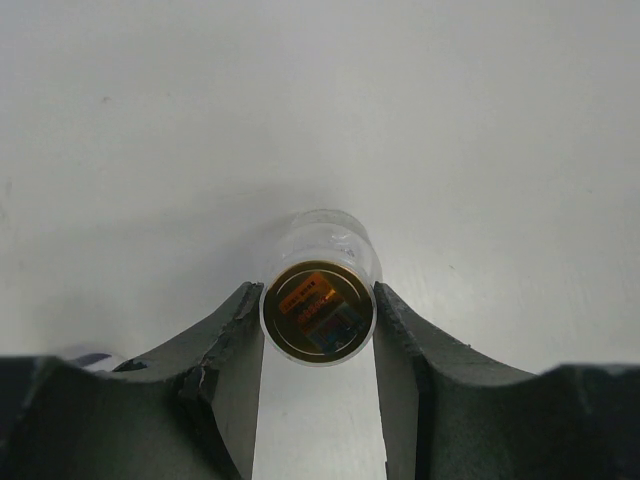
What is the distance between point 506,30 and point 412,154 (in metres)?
0.115

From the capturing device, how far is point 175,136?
250 mm

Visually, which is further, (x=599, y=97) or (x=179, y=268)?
(x=599, y=97)

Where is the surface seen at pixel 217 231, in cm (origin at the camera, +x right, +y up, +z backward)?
(-6.5, 0.8, -24.6)

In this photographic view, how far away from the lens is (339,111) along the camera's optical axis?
0.258 meters

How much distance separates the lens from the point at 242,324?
0.101 metres

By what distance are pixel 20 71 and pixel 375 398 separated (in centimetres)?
30.7

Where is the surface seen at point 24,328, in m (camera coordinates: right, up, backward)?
(-0.178, -0.051, -0.233)

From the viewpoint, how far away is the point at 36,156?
244 mm

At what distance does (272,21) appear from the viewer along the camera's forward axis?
26.2 cm

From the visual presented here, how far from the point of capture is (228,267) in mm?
244

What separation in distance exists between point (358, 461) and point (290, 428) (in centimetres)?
4.7

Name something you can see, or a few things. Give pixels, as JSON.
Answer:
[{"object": "small clear round bottle", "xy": [318, 315]}]

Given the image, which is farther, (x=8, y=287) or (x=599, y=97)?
(x=599, y=97)

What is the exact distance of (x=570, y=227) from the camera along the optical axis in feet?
0.856

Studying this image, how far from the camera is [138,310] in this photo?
0.239 meters

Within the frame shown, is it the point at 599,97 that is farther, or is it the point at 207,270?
the point at 599,97

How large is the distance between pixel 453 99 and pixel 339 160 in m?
0.090
